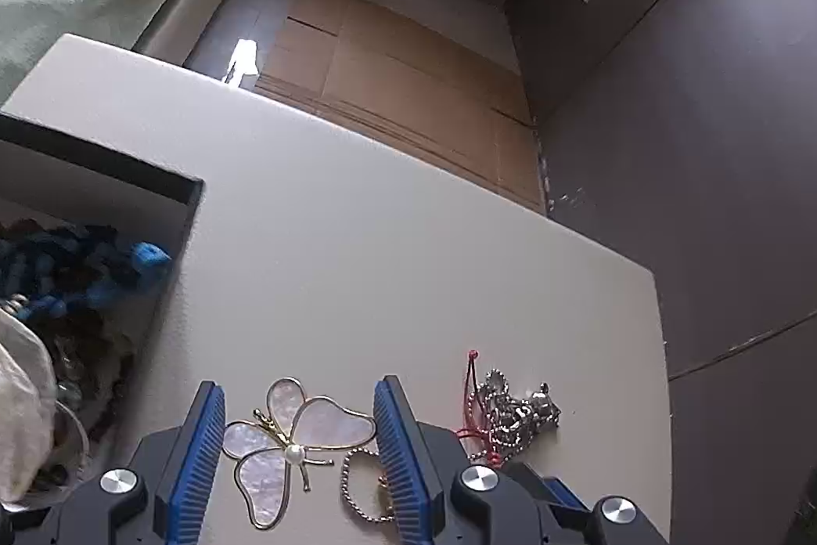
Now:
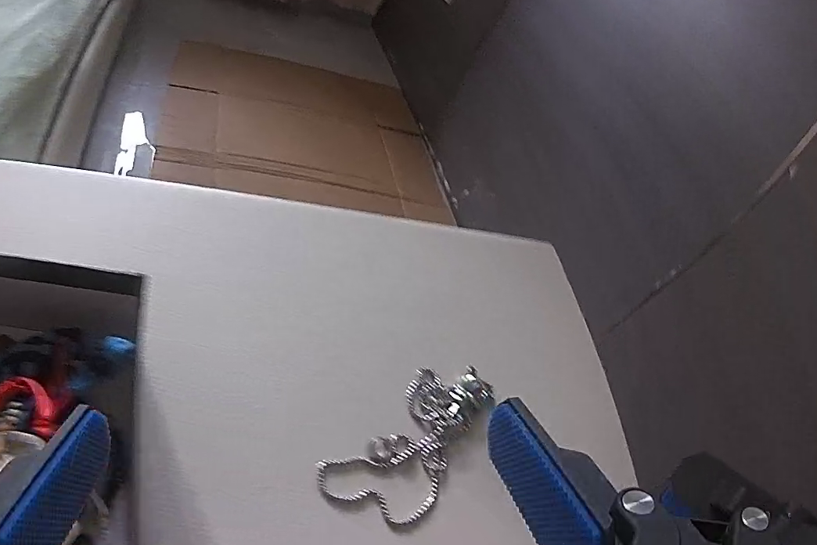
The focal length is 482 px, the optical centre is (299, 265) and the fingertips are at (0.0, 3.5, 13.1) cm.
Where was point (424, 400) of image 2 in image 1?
[486, 408]
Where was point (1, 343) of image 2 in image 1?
[25, 228]
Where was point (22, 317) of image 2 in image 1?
[56, 204]
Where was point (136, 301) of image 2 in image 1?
[185, 210]
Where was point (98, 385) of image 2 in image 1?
[119, 299]
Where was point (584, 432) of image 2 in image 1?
[618, 475]
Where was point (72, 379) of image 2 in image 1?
[93, 286]
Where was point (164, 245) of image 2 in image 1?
[239, 160]
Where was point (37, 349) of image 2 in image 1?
[60, 242]
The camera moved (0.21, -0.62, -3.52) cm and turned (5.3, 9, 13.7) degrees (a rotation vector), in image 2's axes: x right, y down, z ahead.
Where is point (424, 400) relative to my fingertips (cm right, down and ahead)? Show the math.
Same point in image 1: (486, 408)
Lens distortion: too large to triangulate
Estimated depth: about 25.4 cm
Right of the camera: about 6.9 cm
Down from the camera: about 7.5 cm
Offset = (right, down, depth) - fingertips = (6.9, 7.5, 25.4) - (0.0, 3.5, 13.1) = (6.9, 4.0, 12.3) cm
Between the fingers? no
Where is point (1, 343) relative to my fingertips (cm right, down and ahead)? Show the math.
Same point in image 1: (25, 228)
Lens distortion: too large to triangulate
Estimated depth: about 18.3 cm
Right of the camera: about -13.3 cm
Down from the camera: about 3.5 cm
Offset = (right, down, depth) - fingertips = (-13.3, 3.5, 18.3) - (0.0, 3.5, 13.1) = (-13.3, 0.0, 5.2) cm
Between the fingers? no
